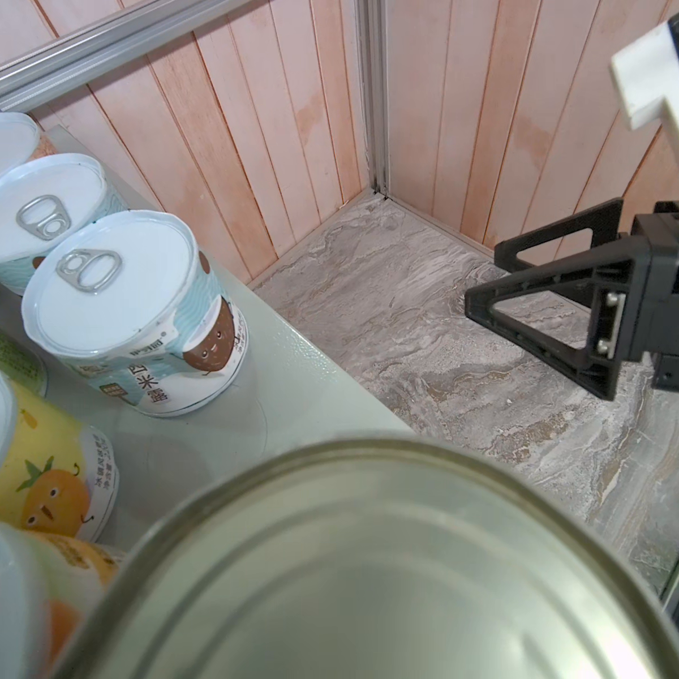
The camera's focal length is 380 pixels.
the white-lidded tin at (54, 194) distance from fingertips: 0.229 m.
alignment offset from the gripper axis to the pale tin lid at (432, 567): 0.017 m to the right, then 0.006 m up.
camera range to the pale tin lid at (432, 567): 0.088 m.
